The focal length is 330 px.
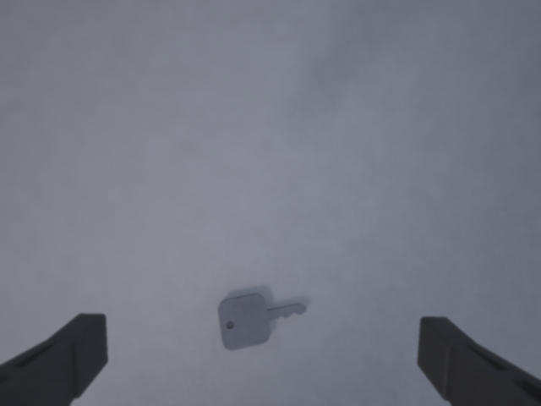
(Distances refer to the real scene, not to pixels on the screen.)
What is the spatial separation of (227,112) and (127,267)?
0.10 meters

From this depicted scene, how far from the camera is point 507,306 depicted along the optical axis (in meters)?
0.21

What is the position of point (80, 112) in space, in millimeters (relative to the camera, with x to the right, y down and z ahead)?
(-99, -47, 169)

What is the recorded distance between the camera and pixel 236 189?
0.594 feet

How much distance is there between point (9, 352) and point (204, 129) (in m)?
0.14

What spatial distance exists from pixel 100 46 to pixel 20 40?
0.04 m

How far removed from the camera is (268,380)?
0.17 metres

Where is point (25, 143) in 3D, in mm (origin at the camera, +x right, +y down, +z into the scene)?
(-122, -30, 162)

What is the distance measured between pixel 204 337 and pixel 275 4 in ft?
0.65

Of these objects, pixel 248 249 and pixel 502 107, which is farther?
pixel 502 107

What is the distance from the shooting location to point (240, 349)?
0.564 ft

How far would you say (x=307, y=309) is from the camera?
0.18m

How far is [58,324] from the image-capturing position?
0.513ft

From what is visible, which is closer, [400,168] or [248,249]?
[248,249]

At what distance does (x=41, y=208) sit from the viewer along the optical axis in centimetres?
16.0

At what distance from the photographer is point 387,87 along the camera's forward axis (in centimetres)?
20.8

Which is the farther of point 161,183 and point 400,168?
point 400,168
